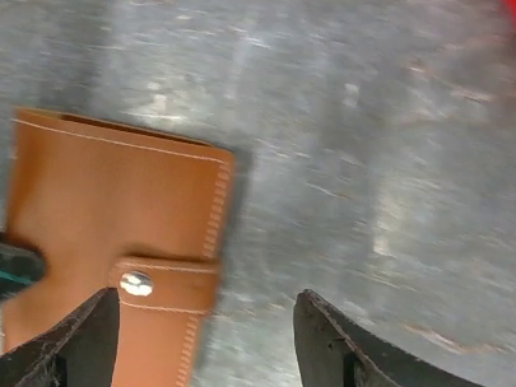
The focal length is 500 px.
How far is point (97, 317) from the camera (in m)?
0.122
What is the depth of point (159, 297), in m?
0.185
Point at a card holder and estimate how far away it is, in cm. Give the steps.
Position in the image: (121, 205)
Opposite edges: (17, 243), (218, 270)
Apparent span = sqrt((218 - 17)^2 + (270 - 243)^2) = 203 px
True span ≈ 7.6 cm
Depth = focal length * true span / apparent span = 500 * 7.6 / 203 = 18.7 cm
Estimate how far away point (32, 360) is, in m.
0.092
